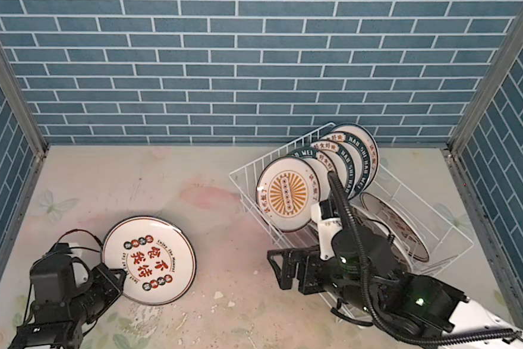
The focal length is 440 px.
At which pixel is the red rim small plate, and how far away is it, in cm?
(372, 146), 103.0 cm
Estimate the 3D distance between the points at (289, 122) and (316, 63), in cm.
19.8
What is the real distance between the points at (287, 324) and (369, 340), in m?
0.17
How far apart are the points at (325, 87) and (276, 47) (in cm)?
17.9
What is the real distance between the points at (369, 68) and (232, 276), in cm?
60.3
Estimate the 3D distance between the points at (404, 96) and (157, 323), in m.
0.83
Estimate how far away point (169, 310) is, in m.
0.93
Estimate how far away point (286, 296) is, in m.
0.95
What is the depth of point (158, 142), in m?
1.25
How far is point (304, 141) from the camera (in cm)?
110.0
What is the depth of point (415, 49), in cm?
103.9
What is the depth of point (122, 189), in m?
1.13
